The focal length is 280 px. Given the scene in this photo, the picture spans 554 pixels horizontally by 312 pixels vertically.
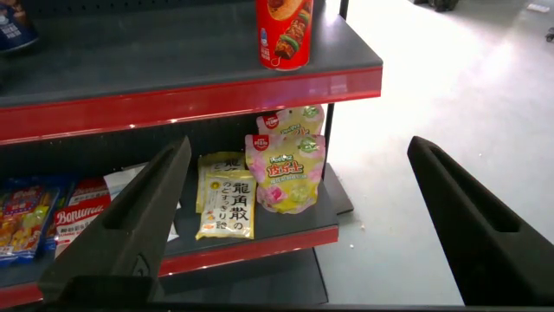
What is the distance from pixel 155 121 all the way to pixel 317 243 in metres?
0.506

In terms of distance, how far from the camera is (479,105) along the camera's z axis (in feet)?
6.052

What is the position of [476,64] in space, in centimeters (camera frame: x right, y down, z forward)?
(155.7, -69.3, 214.6)

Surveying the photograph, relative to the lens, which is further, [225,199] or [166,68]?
[225,199]

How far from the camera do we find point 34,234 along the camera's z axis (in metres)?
0.646

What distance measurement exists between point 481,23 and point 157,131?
10.158ft

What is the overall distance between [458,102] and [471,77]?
356mm

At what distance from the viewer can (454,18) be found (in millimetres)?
2657

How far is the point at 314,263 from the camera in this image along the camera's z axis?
1.087 metres

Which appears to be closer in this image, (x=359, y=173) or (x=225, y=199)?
(x=225, y=199)

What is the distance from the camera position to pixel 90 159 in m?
0.785

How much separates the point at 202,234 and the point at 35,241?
37.2 centimetres

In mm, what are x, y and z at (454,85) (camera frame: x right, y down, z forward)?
(1282, -492, 1980)

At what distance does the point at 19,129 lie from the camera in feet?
1.073

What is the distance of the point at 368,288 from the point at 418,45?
2067 mm

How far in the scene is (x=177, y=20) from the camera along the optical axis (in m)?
0.497

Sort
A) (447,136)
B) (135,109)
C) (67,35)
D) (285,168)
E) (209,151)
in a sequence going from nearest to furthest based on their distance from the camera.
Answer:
(135,109) → (67,35) → (285,168) → (209,151) → (447,136)

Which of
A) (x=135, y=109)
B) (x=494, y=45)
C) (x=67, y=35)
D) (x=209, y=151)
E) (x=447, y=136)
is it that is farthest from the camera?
(x=494, y=45)

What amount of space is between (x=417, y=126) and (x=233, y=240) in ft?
4.899

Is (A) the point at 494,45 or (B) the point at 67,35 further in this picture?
(A) the point at 494,45

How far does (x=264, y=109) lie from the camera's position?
0.364 m

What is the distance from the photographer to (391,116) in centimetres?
177.0

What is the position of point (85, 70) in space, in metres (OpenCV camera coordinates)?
(-0.246, -0.111, 0.372)
